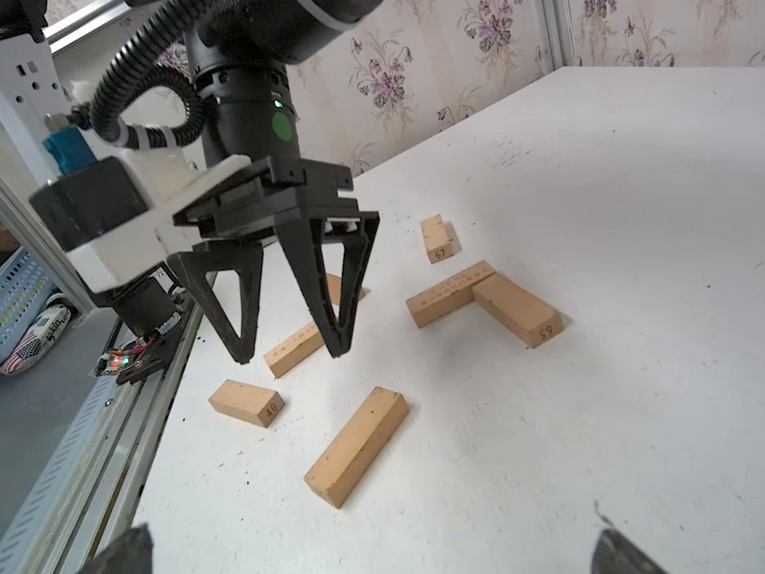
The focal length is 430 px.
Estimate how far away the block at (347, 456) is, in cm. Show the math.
Actual size: about 7.7 cm
Endpoints: (319, 496), (395, 392)
Apparent size = sqrt((395 - 319)^2 + (496 - 392)^2) = 129 px
Depth = focal length * actual size / apparent size = 430 * 7.7 / 129 = 25.7 cm
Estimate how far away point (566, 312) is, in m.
0.299
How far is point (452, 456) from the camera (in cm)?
24.8
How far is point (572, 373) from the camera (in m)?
0.256
